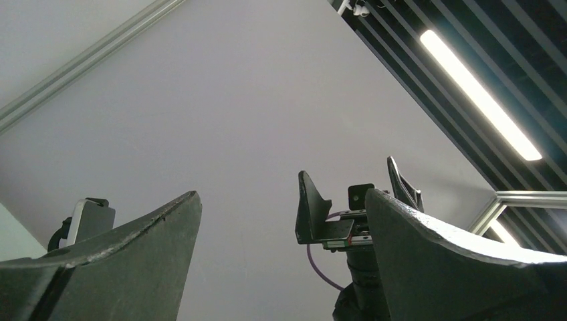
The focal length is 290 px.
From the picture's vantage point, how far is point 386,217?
118 millimetres

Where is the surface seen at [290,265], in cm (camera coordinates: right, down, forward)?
(1.3, 27.1, 74.8)

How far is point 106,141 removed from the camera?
27.76 inches

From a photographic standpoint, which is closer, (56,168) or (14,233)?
(14,233)

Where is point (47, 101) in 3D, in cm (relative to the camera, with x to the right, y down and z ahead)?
(-57.8, -14.6, 69.1)

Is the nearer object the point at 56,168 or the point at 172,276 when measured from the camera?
the point at 172,276

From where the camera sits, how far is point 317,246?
2.494 ft

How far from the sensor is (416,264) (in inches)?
3.59

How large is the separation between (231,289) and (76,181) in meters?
0.457

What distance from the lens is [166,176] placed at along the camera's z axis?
28.38 inches

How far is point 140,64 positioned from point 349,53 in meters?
0.575

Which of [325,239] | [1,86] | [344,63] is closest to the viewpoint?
[325,239]

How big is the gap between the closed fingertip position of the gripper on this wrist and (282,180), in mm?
620

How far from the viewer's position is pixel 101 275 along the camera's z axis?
7.0 cm

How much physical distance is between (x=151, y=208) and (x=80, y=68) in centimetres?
38.2

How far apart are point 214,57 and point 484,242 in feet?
2.605

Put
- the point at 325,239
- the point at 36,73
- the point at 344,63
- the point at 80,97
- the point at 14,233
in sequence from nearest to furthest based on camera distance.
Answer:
1. the point at 325,239
2. the point at 14,233
3. the point at 36,73
4. the point at 80,97
5. the point at 344,63

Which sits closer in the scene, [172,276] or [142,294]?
[142,294]

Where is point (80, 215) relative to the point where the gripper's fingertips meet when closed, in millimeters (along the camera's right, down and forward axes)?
(-218, 41, 157)

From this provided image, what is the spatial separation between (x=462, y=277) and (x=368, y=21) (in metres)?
2.496

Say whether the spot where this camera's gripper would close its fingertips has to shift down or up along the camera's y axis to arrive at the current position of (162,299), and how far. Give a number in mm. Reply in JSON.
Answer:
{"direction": "down", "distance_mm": 32}

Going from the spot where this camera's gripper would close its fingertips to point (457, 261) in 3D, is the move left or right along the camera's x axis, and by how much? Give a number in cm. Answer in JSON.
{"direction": "right", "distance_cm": 4.4}

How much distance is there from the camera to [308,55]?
2.682 feet

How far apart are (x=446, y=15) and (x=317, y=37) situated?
1.350m

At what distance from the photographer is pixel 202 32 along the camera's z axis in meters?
0.775

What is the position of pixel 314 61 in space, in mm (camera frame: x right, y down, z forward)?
(83, -283, 819)

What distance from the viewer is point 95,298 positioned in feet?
0.223
